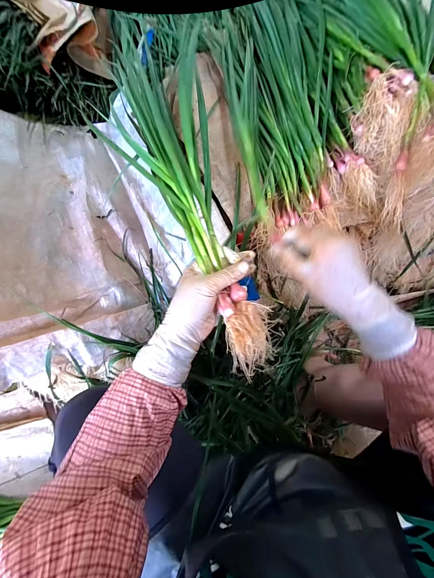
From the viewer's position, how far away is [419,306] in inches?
29.17

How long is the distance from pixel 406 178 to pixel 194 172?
335 millimetres

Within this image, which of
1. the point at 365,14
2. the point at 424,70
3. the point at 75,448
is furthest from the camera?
the point at 365,14

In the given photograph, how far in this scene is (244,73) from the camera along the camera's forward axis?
47.9cm

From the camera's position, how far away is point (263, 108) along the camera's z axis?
0.463 m

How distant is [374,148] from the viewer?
1.387 feet

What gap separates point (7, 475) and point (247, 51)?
1.051 metres

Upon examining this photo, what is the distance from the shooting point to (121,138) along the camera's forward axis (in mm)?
674

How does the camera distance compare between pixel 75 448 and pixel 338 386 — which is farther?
pixel 338 386

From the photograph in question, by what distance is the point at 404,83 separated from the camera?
0.388 metres

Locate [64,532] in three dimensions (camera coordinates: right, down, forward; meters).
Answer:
(-0.125, 0.201, 0.207)

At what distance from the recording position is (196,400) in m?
0.632

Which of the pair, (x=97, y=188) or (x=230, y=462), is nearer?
(x=230, y=462)

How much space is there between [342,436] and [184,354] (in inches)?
24.51

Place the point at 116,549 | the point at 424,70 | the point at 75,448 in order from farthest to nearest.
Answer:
the point at 424,70, the point at 75,448, the point at 116,549

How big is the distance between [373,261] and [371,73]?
0.327 m

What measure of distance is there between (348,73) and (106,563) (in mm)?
724

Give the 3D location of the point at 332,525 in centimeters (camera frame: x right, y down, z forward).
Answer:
(10.3, 21.2, 22.4)

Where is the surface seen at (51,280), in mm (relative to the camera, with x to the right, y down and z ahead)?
(-298, -16, 453)

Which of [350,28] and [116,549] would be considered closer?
[116,549]

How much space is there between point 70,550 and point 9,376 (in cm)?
33.6

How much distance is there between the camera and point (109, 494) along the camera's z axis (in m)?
0.236

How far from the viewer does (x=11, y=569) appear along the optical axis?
0.192 meters
